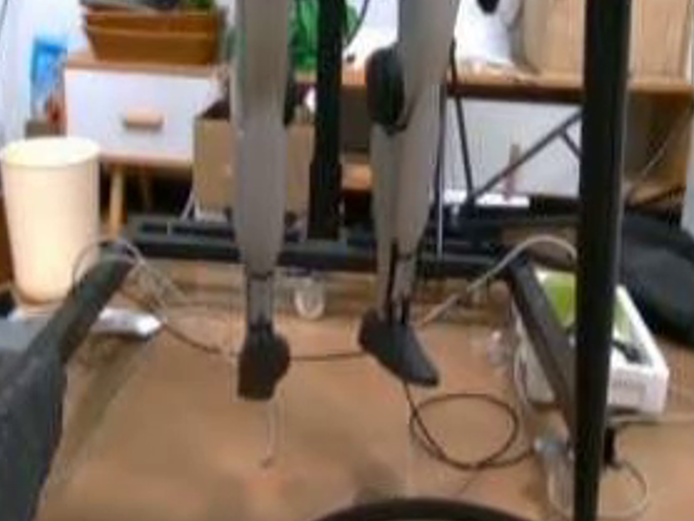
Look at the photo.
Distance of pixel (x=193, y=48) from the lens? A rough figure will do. approximately 2.3 m
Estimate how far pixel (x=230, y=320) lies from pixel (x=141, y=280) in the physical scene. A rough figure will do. approximately 0.3 m
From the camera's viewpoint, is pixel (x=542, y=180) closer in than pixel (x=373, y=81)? no
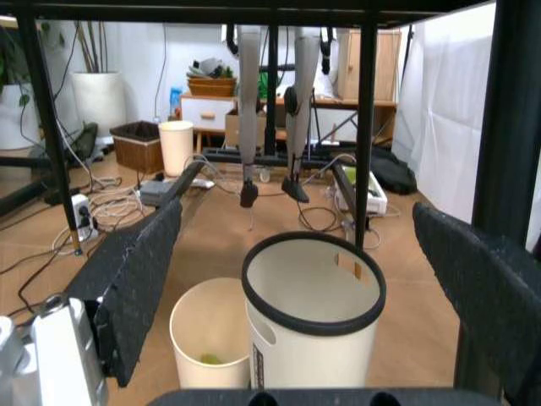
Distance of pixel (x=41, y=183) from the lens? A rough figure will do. approximately 1.6 m
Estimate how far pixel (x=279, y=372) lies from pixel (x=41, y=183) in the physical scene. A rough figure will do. approximately 1.9 m
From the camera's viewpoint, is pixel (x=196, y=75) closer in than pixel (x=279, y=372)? no
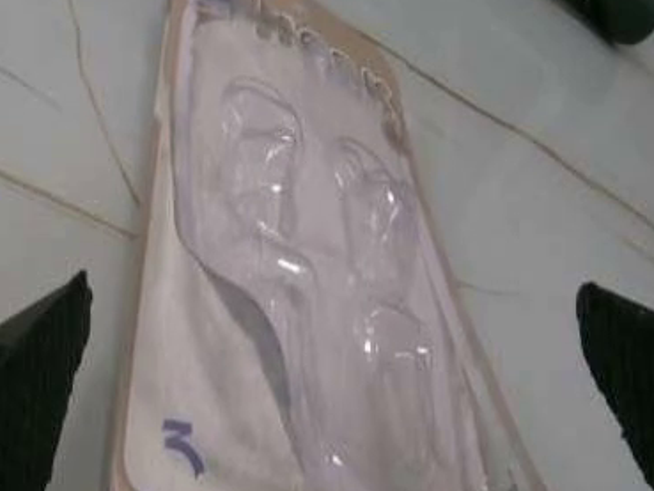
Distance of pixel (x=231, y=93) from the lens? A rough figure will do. approximately 0.2 m
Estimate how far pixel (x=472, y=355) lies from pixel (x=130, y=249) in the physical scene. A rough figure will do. approximately 0.1 m
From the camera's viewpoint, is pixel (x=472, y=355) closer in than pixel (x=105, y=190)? no
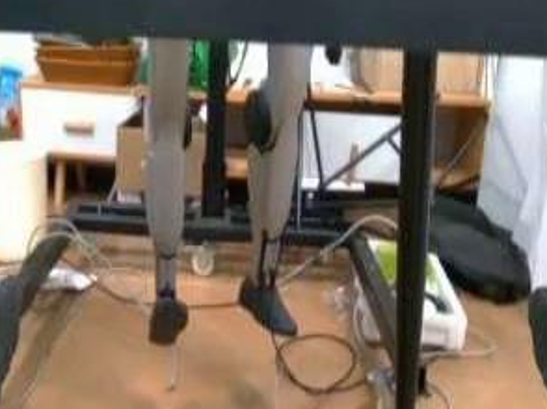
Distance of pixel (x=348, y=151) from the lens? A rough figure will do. approximately 2.5 m
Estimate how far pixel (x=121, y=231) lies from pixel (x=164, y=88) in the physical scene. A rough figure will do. approximately 0.8 m
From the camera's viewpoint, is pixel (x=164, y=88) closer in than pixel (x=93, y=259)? yes
